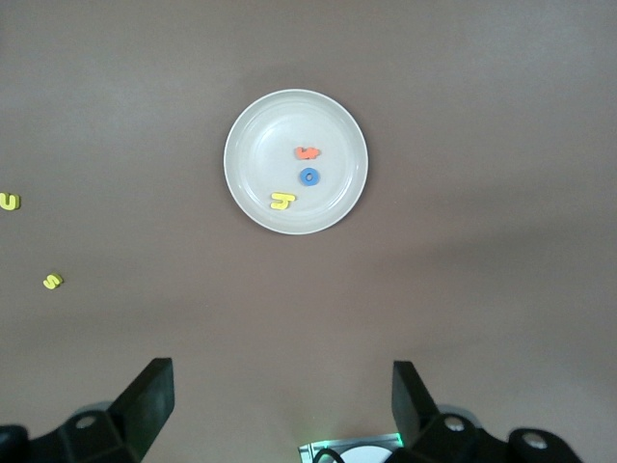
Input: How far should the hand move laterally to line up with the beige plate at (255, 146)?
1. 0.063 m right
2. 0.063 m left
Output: 2
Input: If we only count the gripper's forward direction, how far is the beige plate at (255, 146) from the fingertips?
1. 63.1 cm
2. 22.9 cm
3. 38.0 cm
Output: 3
